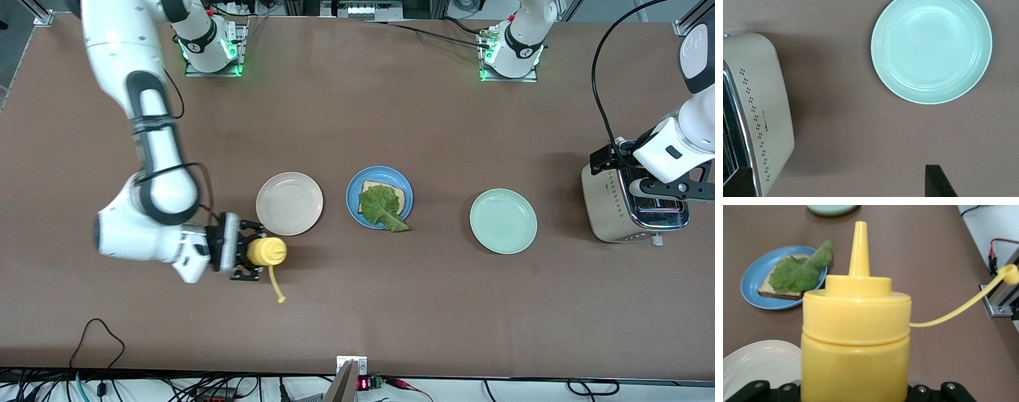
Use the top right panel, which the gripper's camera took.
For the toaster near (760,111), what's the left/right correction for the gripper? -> Left 130 mm.
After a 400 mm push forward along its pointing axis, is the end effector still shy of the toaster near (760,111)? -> No.
